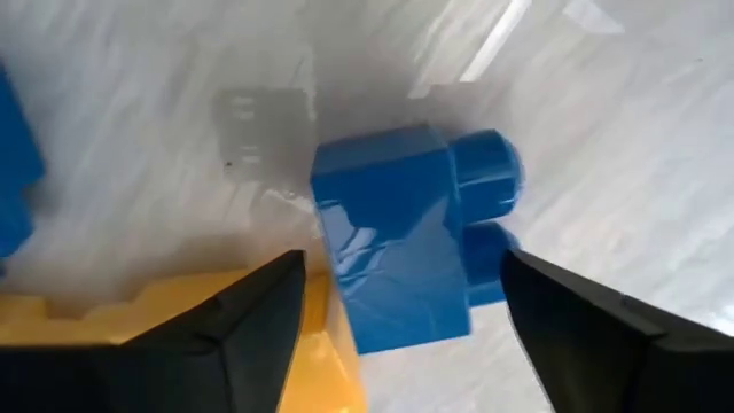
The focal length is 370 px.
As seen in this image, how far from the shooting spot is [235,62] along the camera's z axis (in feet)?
0.373

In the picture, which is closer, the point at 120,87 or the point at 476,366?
the point at 120,87

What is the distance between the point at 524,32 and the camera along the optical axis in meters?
0.114

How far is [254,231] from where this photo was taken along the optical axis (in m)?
0.138

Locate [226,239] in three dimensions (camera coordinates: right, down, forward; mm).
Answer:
(-52, 12, 139)

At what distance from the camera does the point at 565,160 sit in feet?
0.436

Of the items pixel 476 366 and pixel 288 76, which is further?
pixel 476 366

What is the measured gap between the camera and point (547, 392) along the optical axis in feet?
0.275

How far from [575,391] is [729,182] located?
12.6 centimetres

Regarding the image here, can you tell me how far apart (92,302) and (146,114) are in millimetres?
84

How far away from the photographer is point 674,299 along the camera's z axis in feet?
0.535

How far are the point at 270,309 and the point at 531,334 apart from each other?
0.062 metres

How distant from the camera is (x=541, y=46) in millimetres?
116

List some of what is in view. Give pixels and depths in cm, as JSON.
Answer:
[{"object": "blue block", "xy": [395, 252], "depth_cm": 10.2}]

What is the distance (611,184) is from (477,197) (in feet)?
0.215

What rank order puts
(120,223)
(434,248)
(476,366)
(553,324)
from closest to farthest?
(553,324)
(434,248)
(120,223)
(476,366)

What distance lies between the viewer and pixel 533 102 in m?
0.124

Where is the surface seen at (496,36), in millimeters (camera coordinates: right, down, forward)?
(40, -53, 114)
